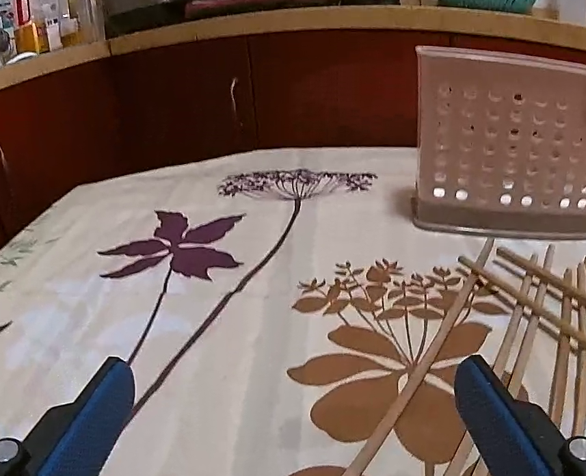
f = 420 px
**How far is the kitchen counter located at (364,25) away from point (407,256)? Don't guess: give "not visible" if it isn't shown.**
472 mm

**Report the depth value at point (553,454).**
67 mm

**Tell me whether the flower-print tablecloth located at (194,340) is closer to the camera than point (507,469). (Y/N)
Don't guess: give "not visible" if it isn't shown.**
N

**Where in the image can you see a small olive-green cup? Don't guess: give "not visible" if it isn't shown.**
not visible

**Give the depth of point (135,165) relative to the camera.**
966 mm

